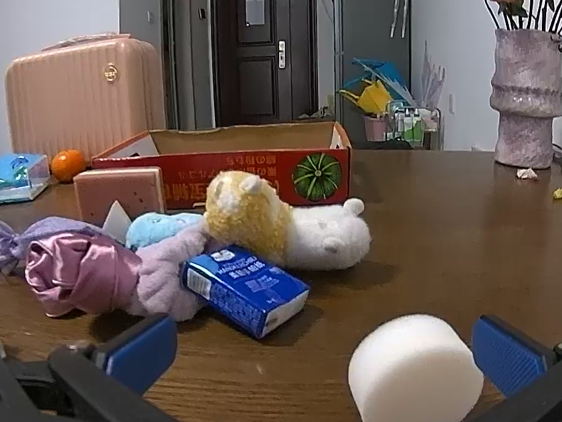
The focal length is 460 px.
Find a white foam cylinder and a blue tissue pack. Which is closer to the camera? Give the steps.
White foam cylinder: at (415, 377), depth ≈ 18.4 cm
Blue tissue pack: at (245, 288), depth ≈ 28.7 cm
Depths: 18.4 < 28.7
Answer: white foam cylinder
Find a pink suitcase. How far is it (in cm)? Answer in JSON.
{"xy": [85, 93], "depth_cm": 70.8}
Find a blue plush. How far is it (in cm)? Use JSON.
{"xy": [149, 228], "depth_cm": 37.7}
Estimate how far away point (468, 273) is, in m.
0.374
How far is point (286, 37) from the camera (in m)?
4.706
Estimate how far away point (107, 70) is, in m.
0.697
